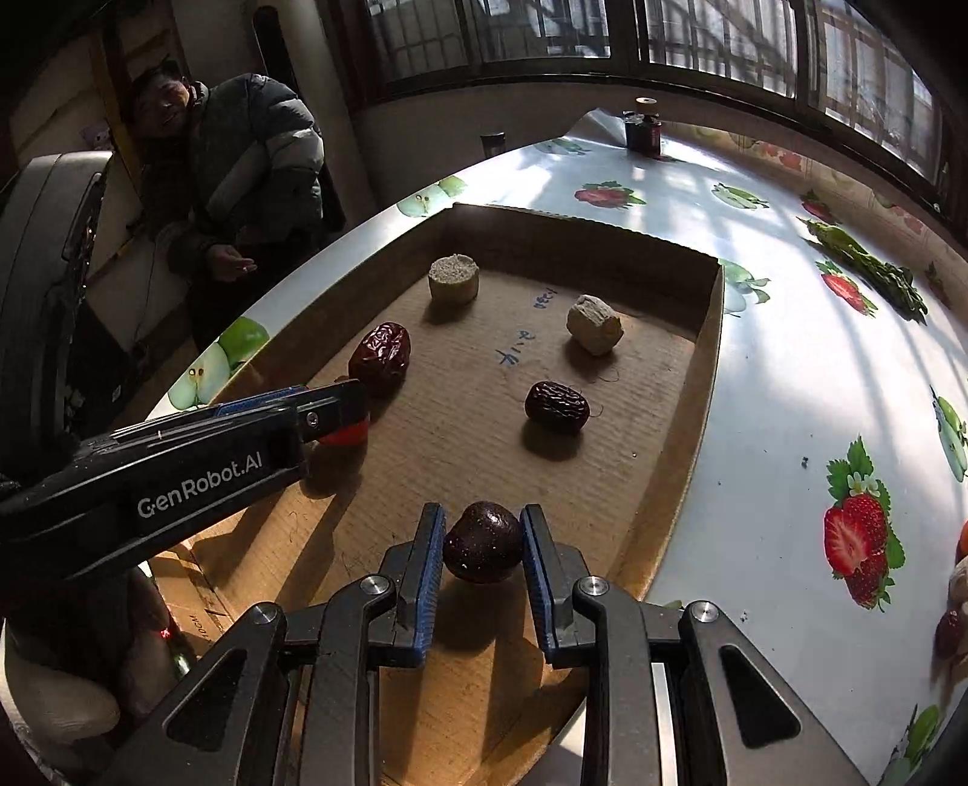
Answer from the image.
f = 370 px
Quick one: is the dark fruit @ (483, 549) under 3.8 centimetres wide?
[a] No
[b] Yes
b
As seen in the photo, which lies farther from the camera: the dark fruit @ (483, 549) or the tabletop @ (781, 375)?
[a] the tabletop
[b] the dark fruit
a
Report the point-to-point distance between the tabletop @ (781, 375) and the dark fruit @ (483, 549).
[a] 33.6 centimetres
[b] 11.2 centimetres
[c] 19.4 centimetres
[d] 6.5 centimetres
c
